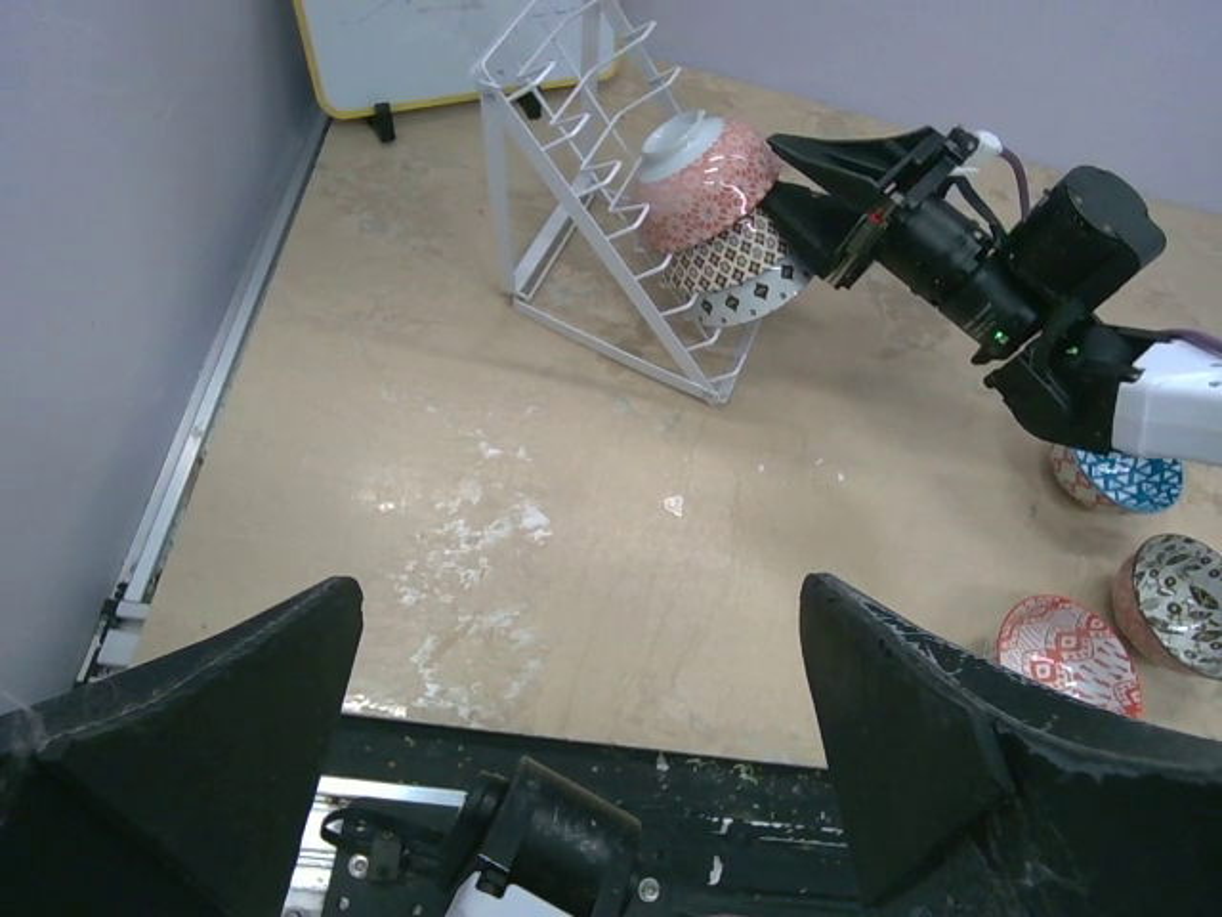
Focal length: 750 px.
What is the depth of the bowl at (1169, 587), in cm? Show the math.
Physical size ~ 11.0 cm
Edges: (1166, 533), (1166, 665)
Apparent size = 665 - 533 = 132 px
Distance = focal length * physical size / apparent size = 750 * 11.0 / 132 = 62.5 cm
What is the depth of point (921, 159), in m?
0.478
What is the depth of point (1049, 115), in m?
0.835
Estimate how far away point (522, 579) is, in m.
0.524
